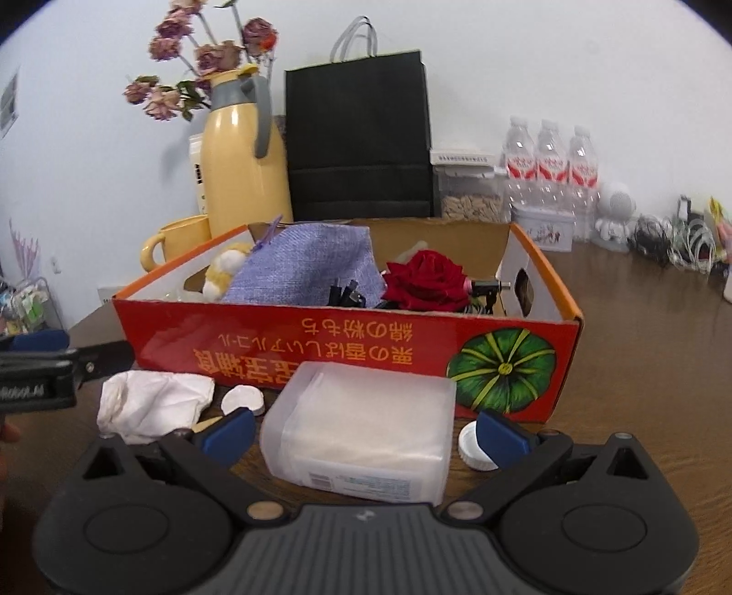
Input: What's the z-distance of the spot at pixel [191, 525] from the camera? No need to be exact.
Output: roughly 5 cm
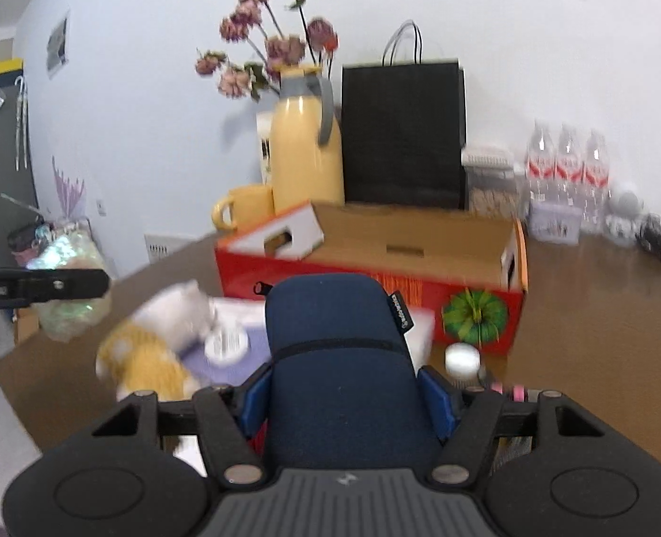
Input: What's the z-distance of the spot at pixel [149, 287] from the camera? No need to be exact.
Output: roughly 48 cm
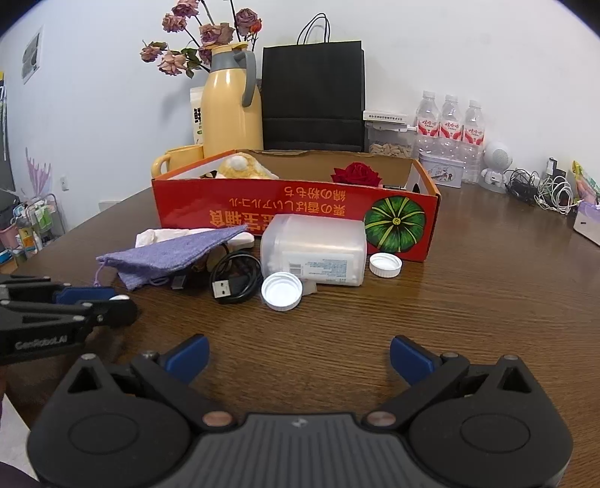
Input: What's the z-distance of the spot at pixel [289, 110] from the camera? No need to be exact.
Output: roughly 60 cm
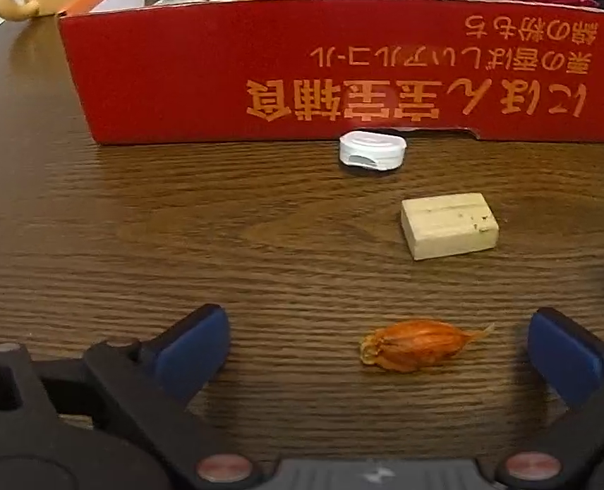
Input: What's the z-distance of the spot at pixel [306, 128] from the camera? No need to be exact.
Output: roughly 23 cm
